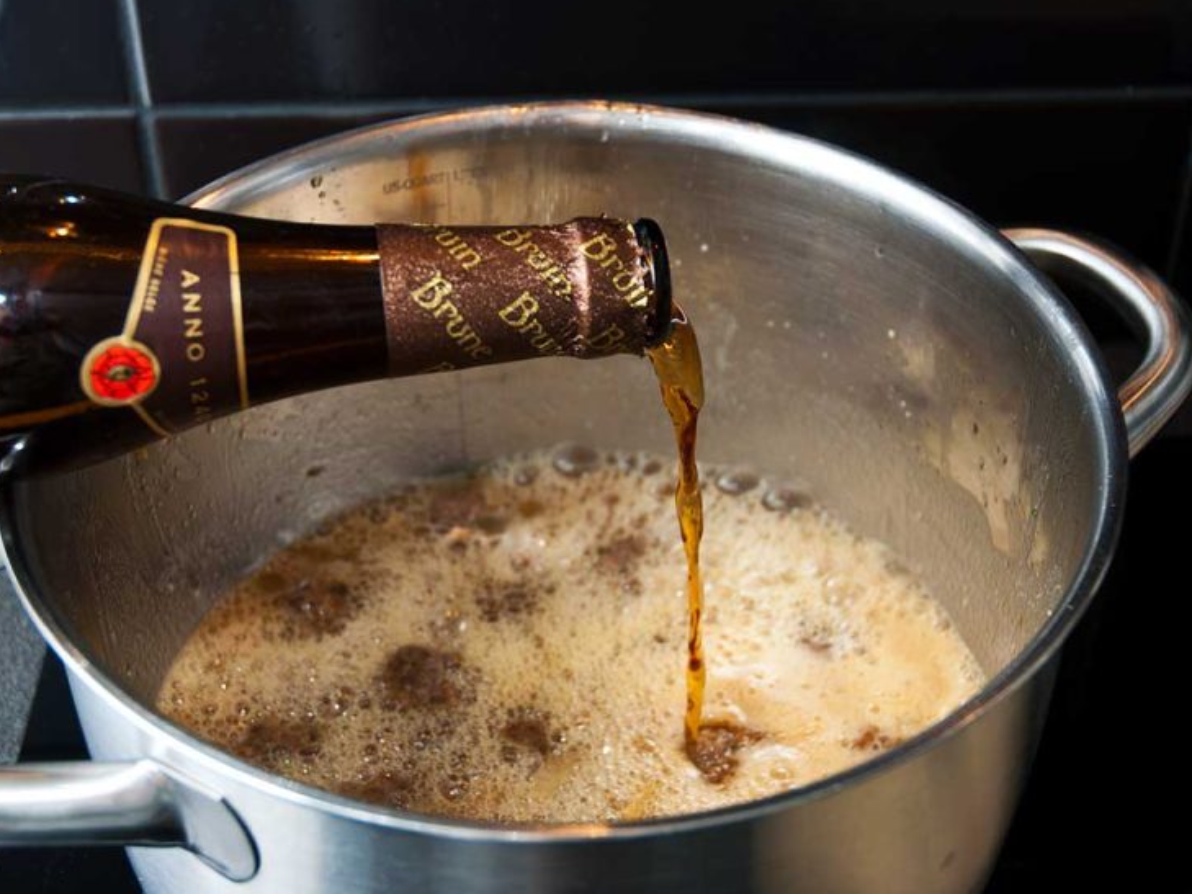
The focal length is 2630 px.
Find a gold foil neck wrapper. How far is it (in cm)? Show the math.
Pixel: (514, 293)
Edge pixels: (386, 301), (654, 283)
Size in the image = √((654 − 386)² + (301 − 283)²) = 269 px
Real size ≈ 5.5 cm
Distance from the camera = focal length × real size ÷ size in the image = 2630 × 5.5 ÷ 269 = 53.8 cm
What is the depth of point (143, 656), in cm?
61.0
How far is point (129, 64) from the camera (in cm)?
67.4
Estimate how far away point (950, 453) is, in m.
0.63
